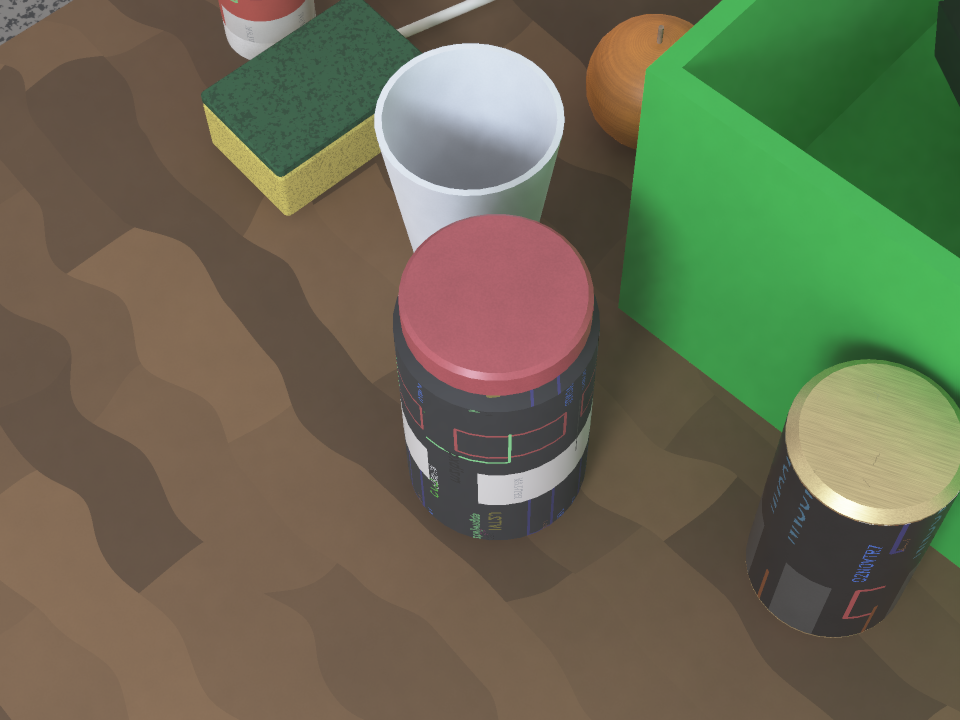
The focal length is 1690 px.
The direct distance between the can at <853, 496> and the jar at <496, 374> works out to 0.13 meters.
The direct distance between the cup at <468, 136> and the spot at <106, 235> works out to 0.18 meters.
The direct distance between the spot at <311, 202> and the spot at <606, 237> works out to 0.14 meters.
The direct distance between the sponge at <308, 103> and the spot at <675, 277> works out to 0.19 meters.
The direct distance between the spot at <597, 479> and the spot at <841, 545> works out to 0.14 meters.
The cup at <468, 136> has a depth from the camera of 0.77 meters.
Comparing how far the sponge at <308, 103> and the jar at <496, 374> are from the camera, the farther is the sponge.
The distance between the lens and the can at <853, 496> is 0.59 meters.
